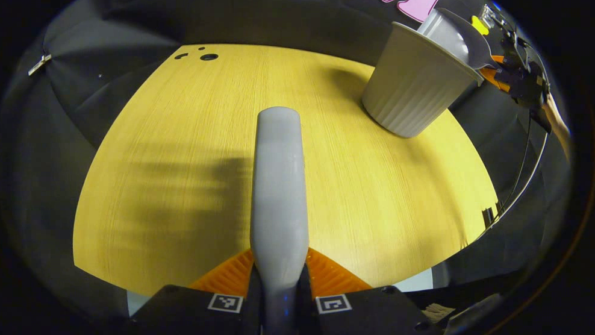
I want to know how far point (x=336, y=77) is from point (x=156, y=255).
A) 35.9 inches
B) 24.1 inches
Answer: B)
Looking at this photo, what's the depth of point (x=305, y=267)?
A) 6.6 inches
B) 4.4 inches
C) 10.1 inches
Answer: B)
How much further from the lens than point (x=264, y=22) is point (x=275, y=44)?
A) 2.4 inches
B) 4.0 inches
C) 10.6 inches
D) 6.5 inches
Answer: B)
camera distance: point (x=336, y=77) less than point (x=156, y=255)?
A) No
B) Yes
Answer: A)
How far into the scene is point (x=296, y=222), counting from the camera?
A) 4.4 inches
B) 2.2 inches
C) 1.1 inches
D) 0.5 inches
Answer: A)
Please tell me the depth of point (x=133, y=102) as seen from the camera.
A) 5.4 inches
B) 52.3 inches
C) 11.5 inches
D) 24.6 inches
Answer: C)
How far apart, point to point, are point (x=133, y=102) and point (x=296, y=222)?
A) 2.1 inches
B) 18.0 inches
C) 8.8 inches
D) 4.3 inches
Answer: B)
I'm wondering how far point (x=264, y=22) is from point (x=275, y=44).
A) 4.3 inches
B) 3.0 inches
C) 2.1 inches
Answer: A)
